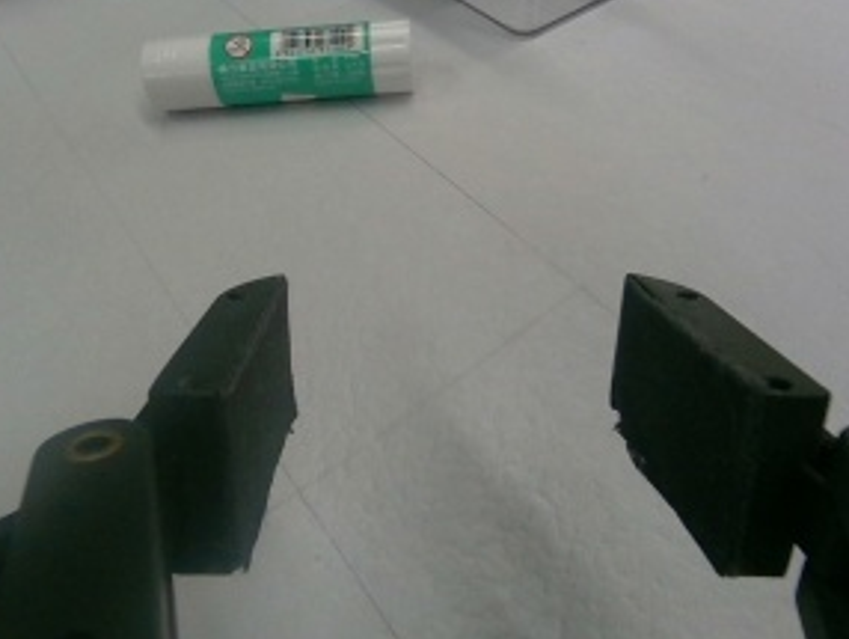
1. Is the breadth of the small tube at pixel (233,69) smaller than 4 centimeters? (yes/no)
Yes
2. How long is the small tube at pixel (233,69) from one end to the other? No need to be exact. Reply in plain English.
A ruler laid along the small tube at pixel (233,69) would read about 9 centimeters.
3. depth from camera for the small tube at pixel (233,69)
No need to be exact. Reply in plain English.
The distance from the camera to the small tube at pixel (233,69) is 22 centimeters.
